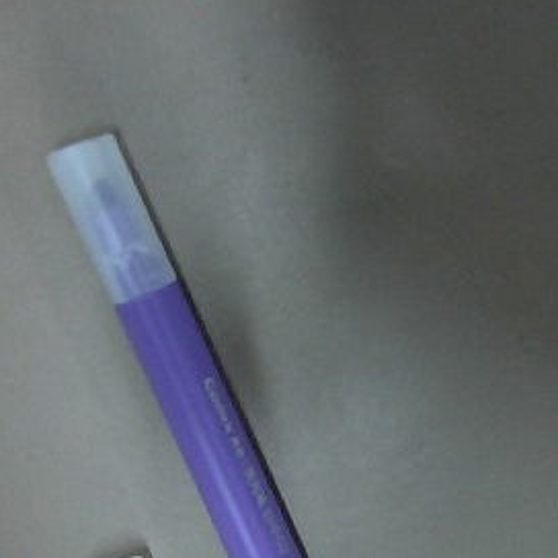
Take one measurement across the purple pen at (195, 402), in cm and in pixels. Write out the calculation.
True span ≈ 1.5 cm
Endpoints: (165, 417), (228, 388)
Apparent span = sqrt((228 - 165)^2 + (417 - 388)^2) = 69 px
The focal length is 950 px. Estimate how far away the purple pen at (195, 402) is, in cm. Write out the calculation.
Distance from the camera = focal length * true span / apparent span = 950 * 1.5 / 69 = 20.7 cm
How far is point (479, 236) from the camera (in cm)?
21.2
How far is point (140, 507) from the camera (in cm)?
21.7
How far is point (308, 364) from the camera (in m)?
0.21
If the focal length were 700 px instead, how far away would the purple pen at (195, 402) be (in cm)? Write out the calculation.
Distance from the camera = focal length * true span / apparent span = 700 * 1.5 / 69 = 15.2 cm
